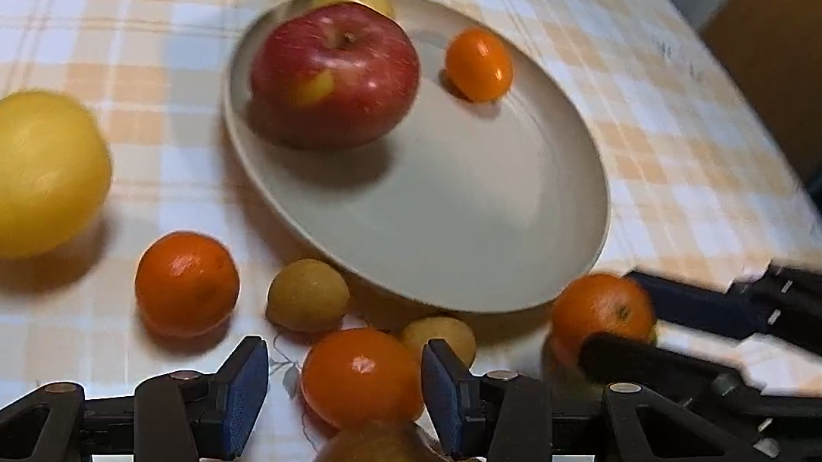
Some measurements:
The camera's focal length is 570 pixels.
Is it accurate to tell a viewer of this photo that the small orange @ (186, 279) sits on the left side of the red apple?
1. no 2. yes
2. yes
Suppose another picture is butted against this photo's left edge. Is the small orange @ (186, 279) nearer that shared border than the opposite edge?
1. no 2. yes
2. yes
If this image were projected onto a thin translucent screen, which side of the lemon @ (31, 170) would the red apple seem to be on, right or left, to someone standing beside the projector?
1. left 2. right
2. right
With a dark bar growing down from the image's top, would the small orange @ (186, 279) stay uncovered longer than the red apple?
1. no 2. yes
2. yes
To keep a napkin apart from the lemon, which side of the photo, right or left, should it be placed on?
1. left 2. right
2. right
